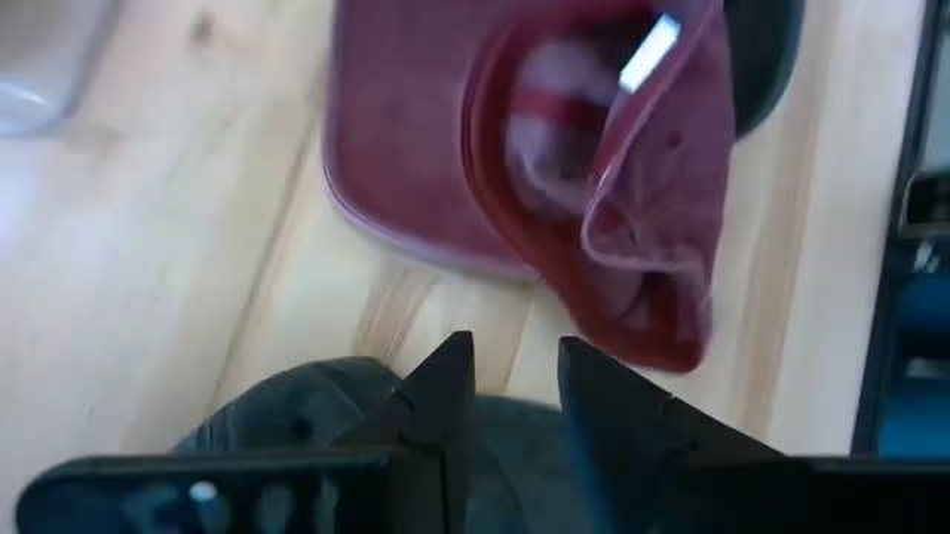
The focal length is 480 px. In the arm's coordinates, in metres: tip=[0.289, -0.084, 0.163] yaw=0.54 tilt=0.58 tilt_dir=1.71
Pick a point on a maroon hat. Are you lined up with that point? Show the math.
Maroon hat: at (532, 123)
Spot straight below the gripper: (426, 358)
Offset right in the image ≈ 0.048 m
Offset up in the image ≈ 0.124 m
Image right, in the arm's axes = (cos(yaw), sin(yaw)) = (cos(0.54), sin(0.54)) = (0.858, 0.514)
Image up, in the arm's axes = (-sin(yaw), cos(yaw)) = (-0.514, 0.858)
Move = offset right × image right + offset up × image up = 0.048 × (0.858, 0.514) + 0.124 × (-0.514, 0.858) = (-0.023, 0.131) m
Target = tip + move = (0.289, -0.084) + (-0.023, 0.131) = (0.266, 0.047) m
Length of the move = √((-0.023)² + 0.131²) = 0.133 m
Lined up (within 0.02 m)? 0.133 ≥ 0.02, so no
